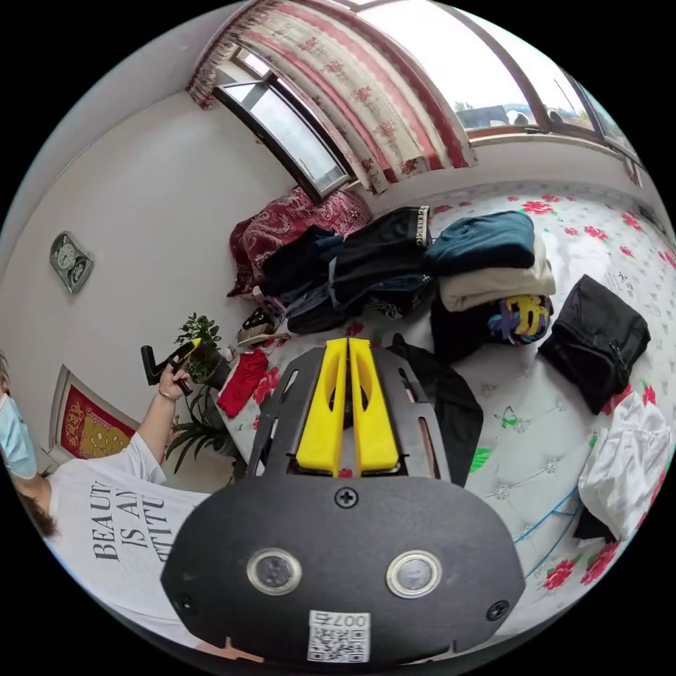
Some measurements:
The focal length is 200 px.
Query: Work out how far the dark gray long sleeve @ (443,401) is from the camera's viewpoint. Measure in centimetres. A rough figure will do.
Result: 42 centimetres.
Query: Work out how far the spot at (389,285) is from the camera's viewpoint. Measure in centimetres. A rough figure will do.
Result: 51 centimetres.
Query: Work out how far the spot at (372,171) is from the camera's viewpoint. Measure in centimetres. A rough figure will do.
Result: 110 centimetres.
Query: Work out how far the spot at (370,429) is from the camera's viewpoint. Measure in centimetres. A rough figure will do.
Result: 7 centimetres.
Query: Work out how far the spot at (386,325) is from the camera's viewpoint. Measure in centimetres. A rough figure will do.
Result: 70 centimetres.
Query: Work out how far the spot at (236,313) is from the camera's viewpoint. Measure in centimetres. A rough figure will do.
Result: 143 centimetres.
